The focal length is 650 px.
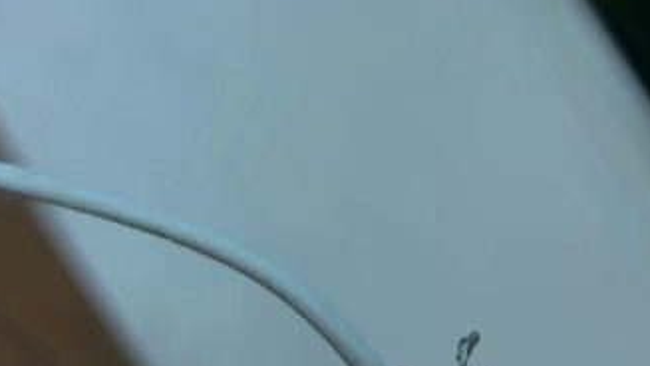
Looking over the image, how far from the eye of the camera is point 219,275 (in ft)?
1.480

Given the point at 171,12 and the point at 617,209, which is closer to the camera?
the point at 617,209

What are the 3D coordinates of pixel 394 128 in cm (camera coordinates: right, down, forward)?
(4.4, -3.3, 39.4)

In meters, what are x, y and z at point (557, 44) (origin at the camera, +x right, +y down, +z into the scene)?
(0.133, -0.079, 0.353)

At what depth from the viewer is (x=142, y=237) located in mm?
470

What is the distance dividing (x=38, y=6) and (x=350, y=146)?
0.243m

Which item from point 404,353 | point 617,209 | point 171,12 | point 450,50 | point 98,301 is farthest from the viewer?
point 98,301

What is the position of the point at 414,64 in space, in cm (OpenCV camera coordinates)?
(5.5, -7.1, 38.5)

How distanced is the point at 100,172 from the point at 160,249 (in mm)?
69

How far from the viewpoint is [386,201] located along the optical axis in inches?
15.79

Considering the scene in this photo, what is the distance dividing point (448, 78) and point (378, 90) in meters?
0.044

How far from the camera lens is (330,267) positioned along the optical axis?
1.379 ft

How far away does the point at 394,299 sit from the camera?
407 millimetres

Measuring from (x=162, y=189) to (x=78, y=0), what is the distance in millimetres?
139

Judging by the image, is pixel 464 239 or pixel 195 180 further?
pixel 195 180

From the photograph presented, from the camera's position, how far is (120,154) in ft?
1.538

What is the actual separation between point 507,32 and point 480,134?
0.061m

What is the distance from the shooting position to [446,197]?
38.7 cm

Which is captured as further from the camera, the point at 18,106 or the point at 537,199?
the point at 18,106

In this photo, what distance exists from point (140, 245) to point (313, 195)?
0.442 ft

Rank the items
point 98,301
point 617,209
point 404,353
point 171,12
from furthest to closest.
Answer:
point 98,301
point 171,12
point 404,353
point 617,209

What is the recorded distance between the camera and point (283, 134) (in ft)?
1.384

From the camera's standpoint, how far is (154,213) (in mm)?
463
